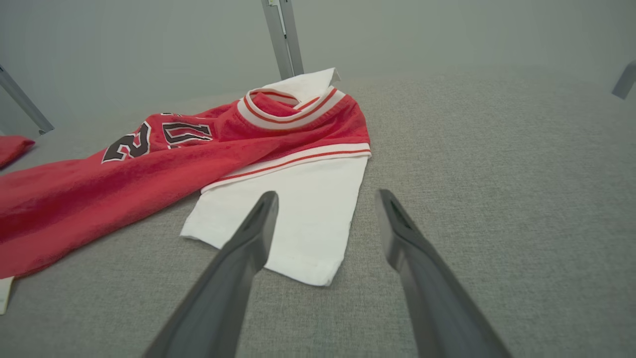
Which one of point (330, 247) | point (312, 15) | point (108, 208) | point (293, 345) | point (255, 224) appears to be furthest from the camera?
point (312, 15)

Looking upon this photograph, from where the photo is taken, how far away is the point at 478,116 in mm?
268

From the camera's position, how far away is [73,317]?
17.4cm

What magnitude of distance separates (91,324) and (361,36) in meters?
0.753

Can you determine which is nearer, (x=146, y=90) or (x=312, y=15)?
(x=312, y=15)

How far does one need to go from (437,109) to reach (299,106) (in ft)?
0.541

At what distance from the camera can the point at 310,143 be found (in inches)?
9.65

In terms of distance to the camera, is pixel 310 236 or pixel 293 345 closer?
pixel 293 345

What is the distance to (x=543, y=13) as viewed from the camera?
1.914 ft

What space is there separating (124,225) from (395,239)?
0.248 meters

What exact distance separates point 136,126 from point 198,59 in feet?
1.463

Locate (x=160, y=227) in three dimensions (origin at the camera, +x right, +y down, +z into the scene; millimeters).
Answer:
(-138, 44, 213)

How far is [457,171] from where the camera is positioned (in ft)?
0.689

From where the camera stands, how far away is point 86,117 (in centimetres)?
89.6

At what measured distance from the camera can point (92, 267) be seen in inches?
7.79

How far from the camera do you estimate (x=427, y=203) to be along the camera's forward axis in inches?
7.53

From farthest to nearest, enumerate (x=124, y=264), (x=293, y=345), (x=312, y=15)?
(x=312, y=15) → (x=124, y=264) → (x=293, y=345)

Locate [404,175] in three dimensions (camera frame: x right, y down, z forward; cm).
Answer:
(7.6, -0.2, 21.5)

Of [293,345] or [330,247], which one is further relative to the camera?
[330,247]

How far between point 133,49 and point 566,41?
1228 mm

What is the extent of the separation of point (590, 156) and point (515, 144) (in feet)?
0.196

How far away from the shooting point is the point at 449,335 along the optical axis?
0.056 metres

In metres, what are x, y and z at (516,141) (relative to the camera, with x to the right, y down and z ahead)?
(0.190, -0.035, 0.230)
